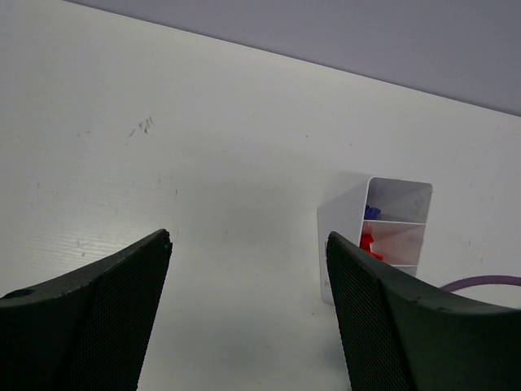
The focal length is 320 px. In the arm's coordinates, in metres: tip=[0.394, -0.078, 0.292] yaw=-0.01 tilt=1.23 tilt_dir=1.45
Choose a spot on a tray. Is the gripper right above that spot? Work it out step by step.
Tray: pixel (346, 224)
Where the gripper would land: (188, 278)
Gap right in the picture ≈ 0.181 m
Gap up in the picture ≈ 0.067 m
Picture right, in the arm's axes = (cos(yaw), sin(yaw)) = (cos(-0.01), sin(-0.01)) = (1.000, -0.010)
Picture up, in the arm's axes = (-sin(yaw), cos(yaw)) = (0.010, 1.000)
Move = gap right × picture right + gap up × picture up = 0.181 × (1.000, -0.010) + 0.067 × (0.010, 1.000) = (0.182, 0.065) m
Goal = tip + move = (0.394, -0.078) + (0.182, 0.065) = (0.576, -0.013) m
Distance to move = √(0.182² + 0.065²) = 0.193 m
Lined up (within 0.02 m)? 0.193 ≥ 0.02, so no
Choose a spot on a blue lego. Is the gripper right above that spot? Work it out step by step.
Blue lego: pixel (372, 212)
Where the gripper would land: (188, 278)
Gap right in the picture ≈ 0.234 m
Gap up in the picture ≈ 0.093 m
Picture right, in the arm's axes = (cos(yaw), sin(yaw)) = (cos(-0.01), sin(-0.01)) = (1.000, -0.010)
Picture up, in the arm's axes = (-sin(yaw), cos(yaw)) = (0.010, 1.000)
Move = gap right × picture right + gap up × picture up = 0.234 × (1.000, -0.010) + 0.093 × (0.010, 1.000) = (0.235, 0.091) m
Goal = tip + move = (0.394, -0.078) + (0.235, 0.091) = (0.629, 0.013) m
Distance to move = √(0.235² + 0.091²) = 0.252 m
Lined up (within 0.02 m)? 0.252 ≥ 0.02, so no
